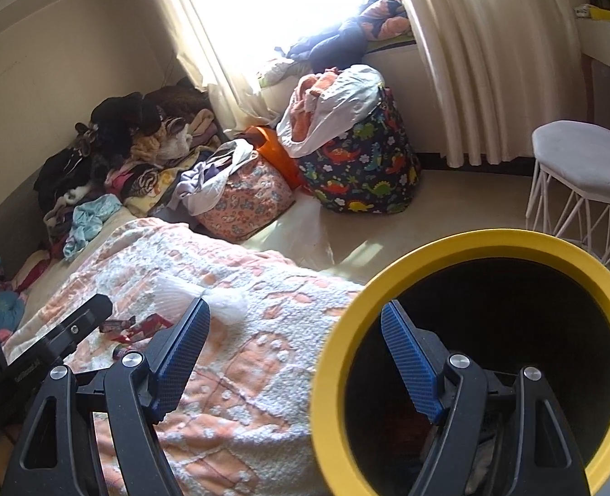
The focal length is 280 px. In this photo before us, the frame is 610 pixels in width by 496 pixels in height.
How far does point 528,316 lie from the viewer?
207 mm

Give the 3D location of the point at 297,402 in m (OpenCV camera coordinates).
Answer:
(-0.005, 0.131, 0.211)

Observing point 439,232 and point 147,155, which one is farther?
point 147,155

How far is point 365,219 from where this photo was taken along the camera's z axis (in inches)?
47.24

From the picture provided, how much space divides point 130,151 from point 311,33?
1254mm

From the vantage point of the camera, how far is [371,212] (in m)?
1.181

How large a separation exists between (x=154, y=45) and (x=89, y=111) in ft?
2.854

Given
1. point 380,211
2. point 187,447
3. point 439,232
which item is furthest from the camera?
point 380,211

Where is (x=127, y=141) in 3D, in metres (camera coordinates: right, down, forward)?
(-1.085, -0.636, 1.360)

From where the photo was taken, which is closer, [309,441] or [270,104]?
[309,441]

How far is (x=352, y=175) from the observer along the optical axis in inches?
41.22

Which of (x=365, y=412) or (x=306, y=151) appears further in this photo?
(x=306, y=151)

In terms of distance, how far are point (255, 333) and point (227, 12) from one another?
1.826 metres

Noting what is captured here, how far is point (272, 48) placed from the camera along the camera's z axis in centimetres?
161.7

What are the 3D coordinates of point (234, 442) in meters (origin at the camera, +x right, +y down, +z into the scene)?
(-0.056, 0.162, 0.184)

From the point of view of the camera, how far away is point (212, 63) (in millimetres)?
1339

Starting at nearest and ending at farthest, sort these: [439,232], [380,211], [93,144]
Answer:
[439,232]
[380,211]
[93,144]

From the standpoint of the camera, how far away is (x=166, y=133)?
1453 mm

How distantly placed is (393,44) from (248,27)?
1071mm

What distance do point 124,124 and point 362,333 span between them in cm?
180.9

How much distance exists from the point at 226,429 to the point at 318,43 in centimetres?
146.9

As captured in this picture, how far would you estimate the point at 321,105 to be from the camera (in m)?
0.909

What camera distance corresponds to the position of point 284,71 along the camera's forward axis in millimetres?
1366
